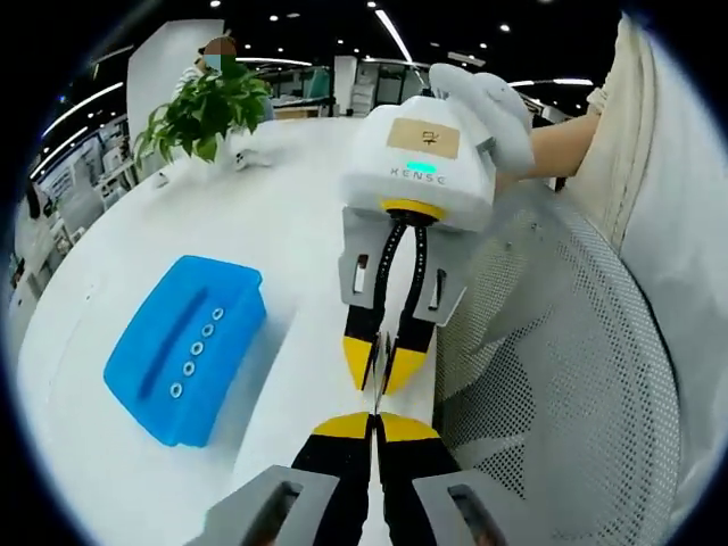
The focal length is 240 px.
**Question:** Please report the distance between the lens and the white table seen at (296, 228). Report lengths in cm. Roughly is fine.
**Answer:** Approx. 33 centimeters.

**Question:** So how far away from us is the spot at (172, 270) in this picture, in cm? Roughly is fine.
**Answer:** Approx. 18 centimeters.

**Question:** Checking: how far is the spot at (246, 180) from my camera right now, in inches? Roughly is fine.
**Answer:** Approx. 18 inches.

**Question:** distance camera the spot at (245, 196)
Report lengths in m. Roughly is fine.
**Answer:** Approx. 0.40 meters.

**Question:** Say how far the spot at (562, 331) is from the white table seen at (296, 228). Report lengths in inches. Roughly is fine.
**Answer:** Approx. 14 inches.

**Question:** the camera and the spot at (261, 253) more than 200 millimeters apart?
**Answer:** Yep.

